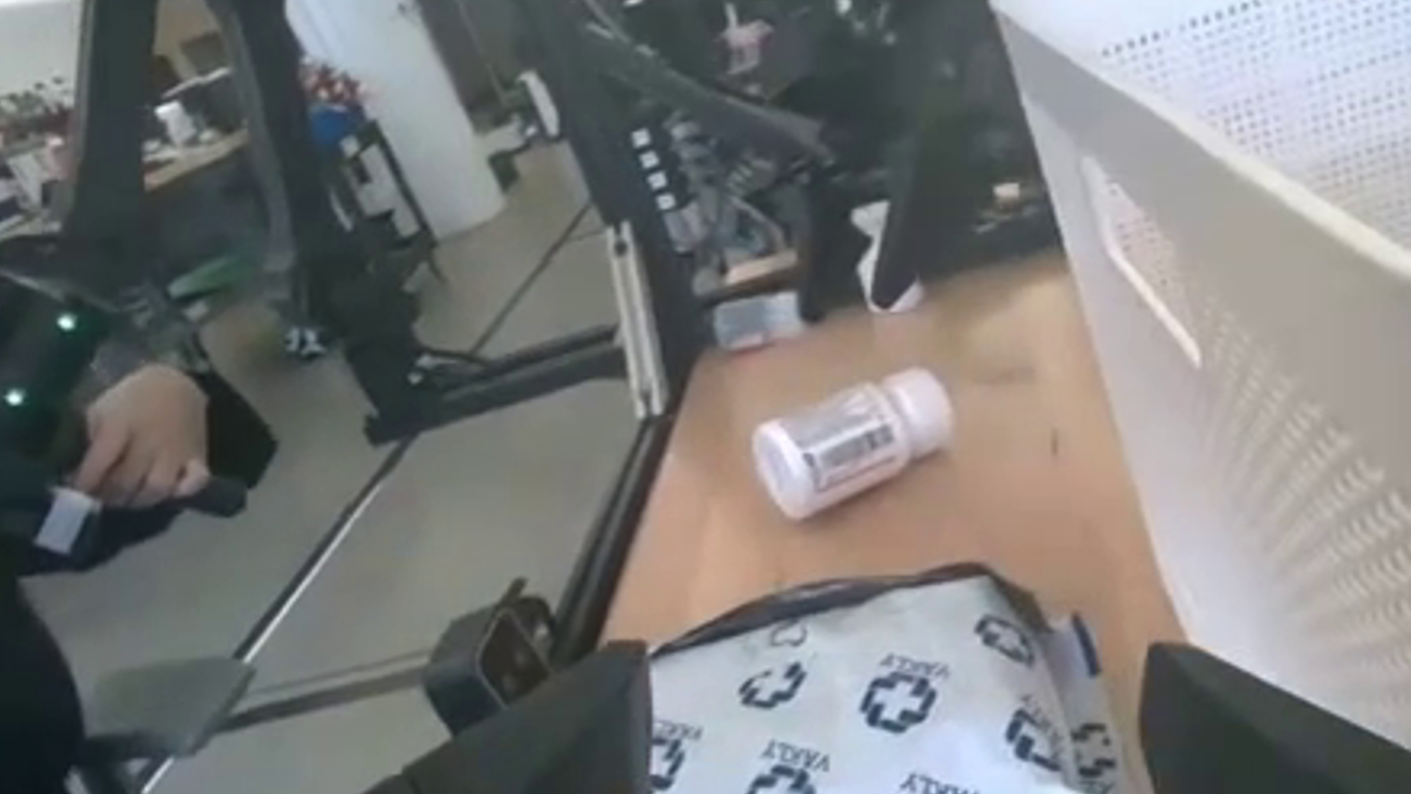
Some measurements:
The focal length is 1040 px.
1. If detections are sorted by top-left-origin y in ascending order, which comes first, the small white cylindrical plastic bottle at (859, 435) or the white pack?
The small white cylindrical plastic bottle
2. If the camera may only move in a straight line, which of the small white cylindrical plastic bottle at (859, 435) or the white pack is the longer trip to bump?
The small white cylindrical plastic bottle
